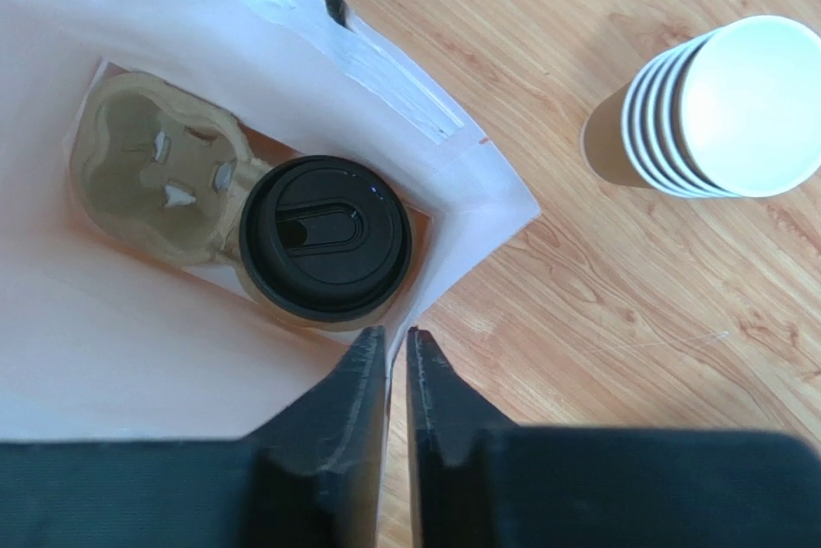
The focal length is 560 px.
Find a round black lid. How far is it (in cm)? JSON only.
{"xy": [322, 222], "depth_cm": 28.1}
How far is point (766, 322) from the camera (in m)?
0.446
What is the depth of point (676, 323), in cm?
43.8
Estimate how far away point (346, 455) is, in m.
0.068
